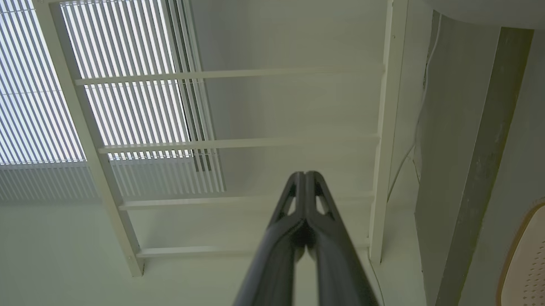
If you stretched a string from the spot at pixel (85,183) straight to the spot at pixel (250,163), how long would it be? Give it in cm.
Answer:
73.9 cm.
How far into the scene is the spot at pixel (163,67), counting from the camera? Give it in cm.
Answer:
94.1 cm.
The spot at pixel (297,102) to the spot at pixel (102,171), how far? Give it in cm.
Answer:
66.8 cm.
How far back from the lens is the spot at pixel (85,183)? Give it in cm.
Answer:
123.0 cm.
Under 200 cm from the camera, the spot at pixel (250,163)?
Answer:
Yes.
